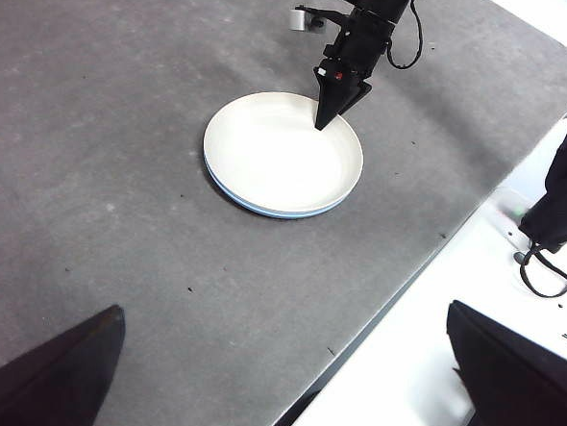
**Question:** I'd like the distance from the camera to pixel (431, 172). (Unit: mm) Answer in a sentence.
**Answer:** The estimated depth of pixel (431, 172) from the camera is 614 millimeters.

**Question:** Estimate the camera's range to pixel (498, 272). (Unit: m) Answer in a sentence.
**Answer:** The z-distance from the camera to pixel (498, 272) is 0.532 meters.

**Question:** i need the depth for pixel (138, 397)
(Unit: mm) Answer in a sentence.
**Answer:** Measured from the camera, pixel (138, 397) is 392 millimeters away.

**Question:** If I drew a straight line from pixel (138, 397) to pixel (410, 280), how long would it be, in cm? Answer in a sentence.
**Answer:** Measured in 3D, the distance from pixel (138, 397) to pixel (410, 280) is 31.5 centimeters.

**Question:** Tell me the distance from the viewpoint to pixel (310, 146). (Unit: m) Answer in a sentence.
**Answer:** The distance from the camera to pixel (310, 146) is 0.584 meters.

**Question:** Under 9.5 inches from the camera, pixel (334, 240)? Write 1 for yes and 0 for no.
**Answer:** 0

